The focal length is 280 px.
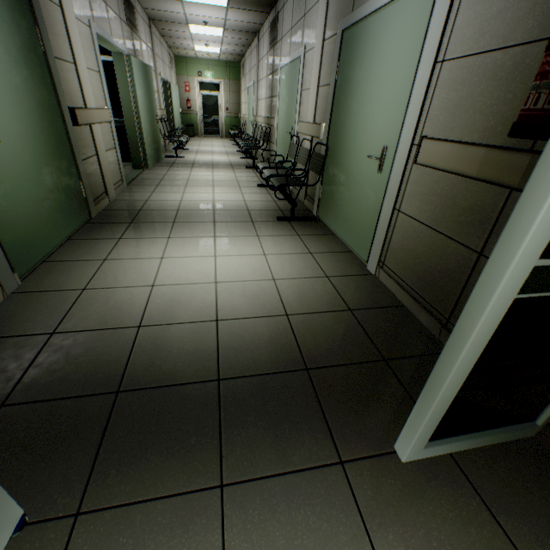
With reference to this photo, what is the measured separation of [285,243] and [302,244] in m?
0.19

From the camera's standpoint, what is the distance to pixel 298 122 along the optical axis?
461 centimetres

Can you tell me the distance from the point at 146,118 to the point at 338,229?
17.5ft

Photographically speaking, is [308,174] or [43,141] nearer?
[43,141]

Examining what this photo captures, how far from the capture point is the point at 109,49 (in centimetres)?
480

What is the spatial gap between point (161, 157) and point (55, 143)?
4929 mm

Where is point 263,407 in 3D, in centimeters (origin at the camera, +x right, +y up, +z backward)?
(-6, -66, -137)

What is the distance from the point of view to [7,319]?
1797 mm

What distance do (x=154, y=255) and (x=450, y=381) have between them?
8.38ft

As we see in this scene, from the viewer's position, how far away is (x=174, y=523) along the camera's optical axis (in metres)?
0.96

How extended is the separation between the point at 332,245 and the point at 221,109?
14026 millimetres

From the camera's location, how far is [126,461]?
1.12 meters

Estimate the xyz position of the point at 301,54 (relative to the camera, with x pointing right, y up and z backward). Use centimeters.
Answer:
(42, 350, -436)

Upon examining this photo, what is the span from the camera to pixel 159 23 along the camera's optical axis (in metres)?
7.83

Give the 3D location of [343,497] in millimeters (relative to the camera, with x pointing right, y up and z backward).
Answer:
(264, -858, -1062)

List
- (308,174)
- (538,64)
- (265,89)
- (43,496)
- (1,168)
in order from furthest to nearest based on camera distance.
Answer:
(265,89)
(308,174)
(1,168)
(538,64)
(43,496)

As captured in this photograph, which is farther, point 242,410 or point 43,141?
point 43,141

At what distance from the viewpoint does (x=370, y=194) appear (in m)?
2.62

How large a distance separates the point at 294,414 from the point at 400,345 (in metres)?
0.90

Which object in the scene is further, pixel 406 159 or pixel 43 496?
pixel 406 159

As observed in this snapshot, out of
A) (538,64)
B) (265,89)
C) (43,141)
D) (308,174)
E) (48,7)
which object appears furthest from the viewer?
(265,89)

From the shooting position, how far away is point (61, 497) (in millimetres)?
1010

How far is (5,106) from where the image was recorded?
2080 mm
